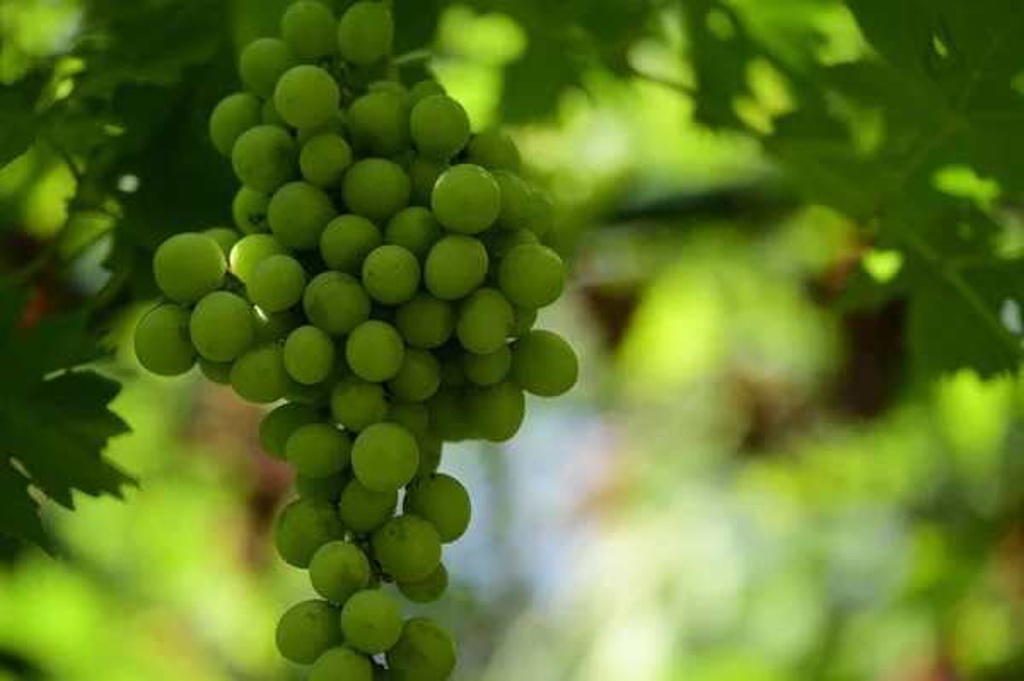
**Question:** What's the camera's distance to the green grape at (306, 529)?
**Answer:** Its depth is about 392mm.

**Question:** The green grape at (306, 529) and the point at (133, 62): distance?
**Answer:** Roughly 168mm.

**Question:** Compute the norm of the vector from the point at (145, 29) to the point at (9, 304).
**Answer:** roughly 90mm

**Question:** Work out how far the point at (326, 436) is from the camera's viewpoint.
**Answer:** Maybe 398mm.

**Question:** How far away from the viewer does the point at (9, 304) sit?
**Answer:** 482mm or so.

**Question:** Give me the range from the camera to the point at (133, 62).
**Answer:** Estimated at 492mm.

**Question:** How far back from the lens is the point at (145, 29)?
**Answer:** It's roughly 507mm from the lens.

